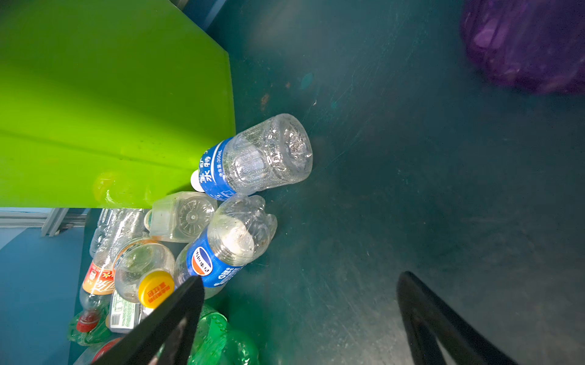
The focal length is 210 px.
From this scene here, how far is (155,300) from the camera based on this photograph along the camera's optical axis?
0.201 meters

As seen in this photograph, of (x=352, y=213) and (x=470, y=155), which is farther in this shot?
(x=352, y=213)

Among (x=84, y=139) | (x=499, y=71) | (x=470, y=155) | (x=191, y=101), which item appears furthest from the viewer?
(x=191, y=101)

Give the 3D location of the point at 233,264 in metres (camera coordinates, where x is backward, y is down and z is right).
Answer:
(-0.192, 0.084, -0.057)

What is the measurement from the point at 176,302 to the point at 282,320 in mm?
160

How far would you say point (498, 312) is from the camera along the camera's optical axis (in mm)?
120

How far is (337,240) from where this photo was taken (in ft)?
0.609

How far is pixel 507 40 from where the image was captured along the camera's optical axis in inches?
4.12

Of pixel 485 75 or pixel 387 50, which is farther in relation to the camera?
pixel 387 50

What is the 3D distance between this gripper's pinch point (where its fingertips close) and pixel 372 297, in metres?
0.101

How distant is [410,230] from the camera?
0.507 feet

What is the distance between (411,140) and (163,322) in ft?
0.603

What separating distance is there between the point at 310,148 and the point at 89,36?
0.725 ft

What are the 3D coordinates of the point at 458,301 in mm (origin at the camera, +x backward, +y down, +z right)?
(-131, 80, 105)

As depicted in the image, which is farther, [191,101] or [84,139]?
[191,101]

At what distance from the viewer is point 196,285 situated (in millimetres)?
91

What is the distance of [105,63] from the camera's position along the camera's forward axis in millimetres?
186

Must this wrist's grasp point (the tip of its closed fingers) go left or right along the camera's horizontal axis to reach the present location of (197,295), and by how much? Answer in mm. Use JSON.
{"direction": "left", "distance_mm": 43}

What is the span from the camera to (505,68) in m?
0.115

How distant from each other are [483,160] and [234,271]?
21.9 centimetres

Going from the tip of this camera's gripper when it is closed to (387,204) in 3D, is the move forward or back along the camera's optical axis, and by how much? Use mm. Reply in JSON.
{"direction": "forward", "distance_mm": 73}

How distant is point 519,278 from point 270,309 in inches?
7.75

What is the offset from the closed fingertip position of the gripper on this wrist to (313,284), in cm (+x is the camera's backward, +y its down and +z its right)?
(-9.6, 5.1, 1.8)

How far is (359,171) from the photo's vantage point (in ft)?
0.612

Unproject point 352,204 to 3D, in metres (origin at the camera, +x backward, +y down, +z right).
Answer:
(-0.184, 0.031, 0.052)

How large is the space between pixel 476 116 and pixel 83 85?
30.4 cm

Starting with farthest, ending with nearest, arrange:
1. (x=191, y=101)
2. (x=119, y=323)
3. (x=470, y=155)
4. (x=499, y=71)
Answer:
(x=119, y=323) > (x=191, y=101) > (x=470, y=155) > (x=499, y=71)
